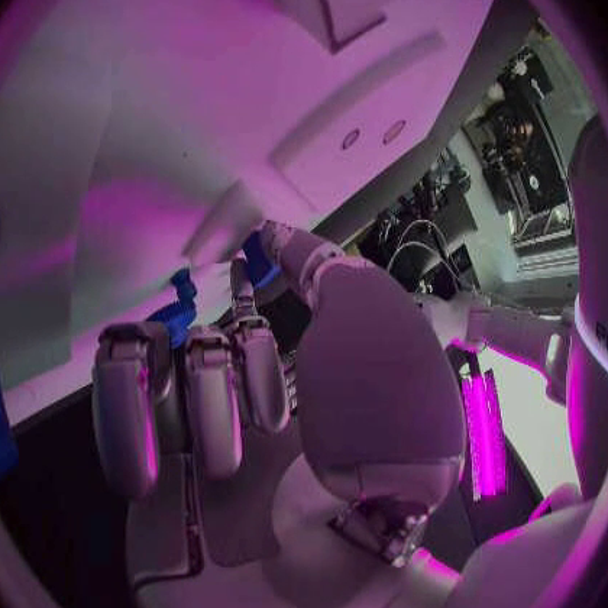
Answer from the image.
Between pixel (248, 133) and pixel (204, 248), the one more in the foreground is pixel (248, 133).
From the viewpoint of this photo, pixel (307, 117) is 76 mm away.
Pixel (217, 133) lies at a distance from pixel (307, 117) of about 43 mm.
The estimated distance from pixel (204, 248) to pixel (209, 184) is 34 mm.
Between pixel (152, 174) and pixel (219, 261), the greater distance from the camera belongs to pixel (219, 261).
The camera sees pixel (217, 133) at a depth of 56 mm.
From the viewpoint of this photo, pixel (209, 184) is 74 mm away.
